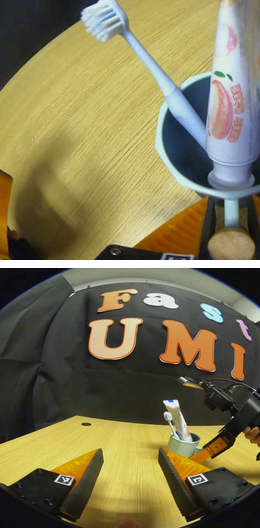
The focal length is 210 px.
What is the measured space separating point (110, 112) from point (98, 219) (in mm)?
164

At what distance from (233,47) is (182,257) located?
102mm

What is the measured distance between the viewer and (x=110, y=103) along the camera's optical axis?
31.3 centimetres

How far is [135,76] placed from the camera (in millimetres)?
318

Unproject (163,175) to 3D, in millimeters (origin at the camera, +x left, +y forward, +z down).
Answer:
(-34, 223, 55)

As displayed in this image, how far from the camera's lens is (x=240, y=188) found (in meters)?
0.098

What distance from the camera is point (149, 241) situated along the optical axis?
9.2 cm

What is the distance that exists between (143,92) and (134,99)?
0.68 inches

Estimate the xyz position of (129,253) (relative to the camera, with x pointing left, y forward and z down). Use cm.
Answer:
(0.8, 7.8, 6.0)

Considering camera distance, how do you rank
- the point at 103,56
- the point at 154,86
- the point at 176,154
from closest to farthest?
the point at 176,154
the point at 154,86
the point at 103,56

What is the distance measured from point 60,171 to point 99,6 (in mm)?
249

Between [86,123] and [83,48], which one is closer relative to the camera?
[86,123]

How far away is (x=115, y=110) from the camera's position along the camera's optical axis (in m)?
0.301

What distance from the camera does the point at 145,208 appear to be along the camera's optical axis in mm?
215

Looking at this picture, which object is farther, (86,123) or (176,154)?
(86,123)

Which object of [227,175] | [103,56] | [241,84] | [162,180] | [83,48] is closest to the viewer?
[241,84]

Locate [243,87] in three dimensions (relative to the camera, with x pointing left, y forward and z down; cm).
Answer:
(-4.6, 7.4, -2.0)

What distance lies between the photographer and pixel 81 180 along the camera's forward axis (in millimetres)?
273

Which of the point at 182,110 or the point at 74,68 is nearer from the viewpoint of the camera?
the point at 182,110

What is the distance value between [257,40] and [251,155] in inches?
2.42

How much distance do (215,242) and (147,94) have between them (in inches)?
9.36

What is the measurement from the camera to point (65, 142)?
319 mm

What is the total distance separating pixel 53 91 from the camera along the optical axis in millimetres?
412
